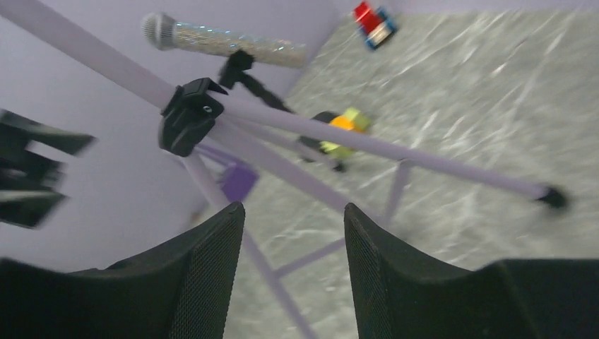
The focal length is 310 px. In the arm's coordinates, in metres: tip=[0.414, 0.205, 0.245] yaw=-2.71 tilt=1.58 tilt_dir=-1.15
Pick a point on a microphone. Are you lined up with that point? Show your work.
Microphone: pixel (169, 34)
Spot straight below the gripper: (491, 310)
Error right in the image ≈ -0.176 m
Error up in the image ≈ 0.329 m
Image right, in the arm's axes = (cos(yaw), sin(yaw)) = (cos(-2.71), sin(-2.71)) = (-0.908, -0.418)
Image up, in the arm's axes = (-sin(yaw), cos(yaw)) = (0.418, -0.908)
Move = error right × image right + error up × image up = -0.176 × (-0.908, -0.418) + 0.329 × (0.418, -0.908) = (0.297, -0.225) m
Target = tip + move = (0.414, 0.205) + (0.297, -0.225) = (0.711, -0.020) m
Distance to move = √(0.297² + (-0.225)²) = 0.373 m
Lined up (within 0.02 m)? 0.373 ≥ 0.02, so no
